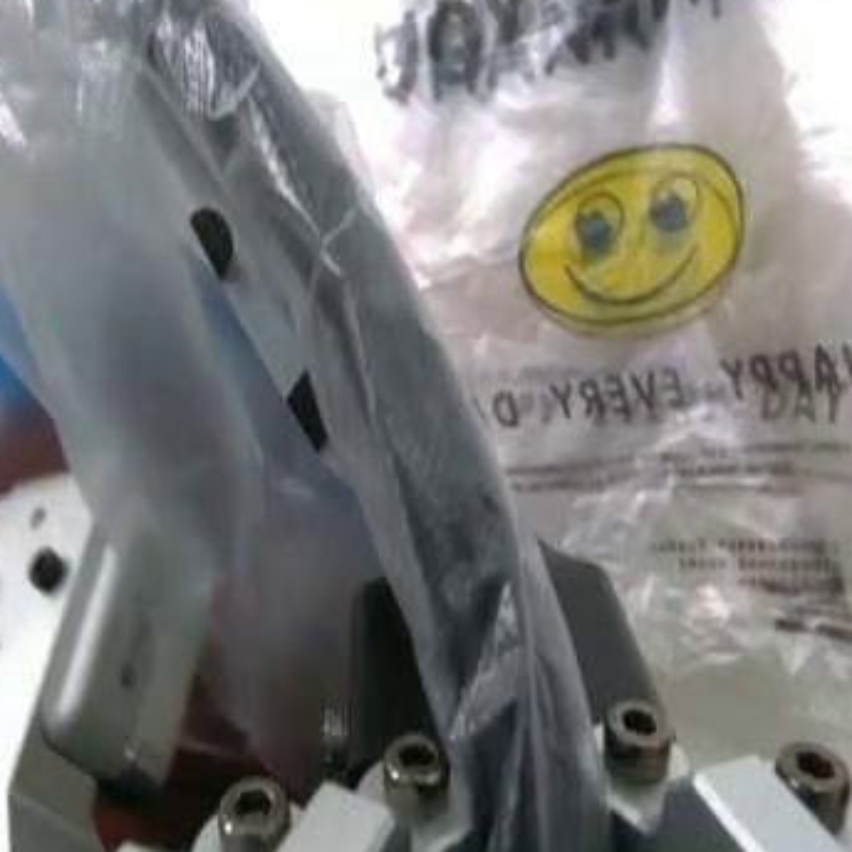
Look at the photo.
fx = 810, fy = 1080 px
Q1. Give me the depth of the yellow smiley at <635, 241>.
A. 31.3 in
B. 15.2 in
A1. B.

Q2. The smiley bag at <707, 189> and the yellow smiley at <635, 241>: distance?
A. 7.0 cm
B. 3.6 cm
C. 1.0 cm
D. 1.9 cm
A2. B.

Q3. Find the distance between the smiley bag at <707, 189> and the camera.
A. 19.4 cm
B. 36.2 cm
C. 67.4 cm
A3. B.

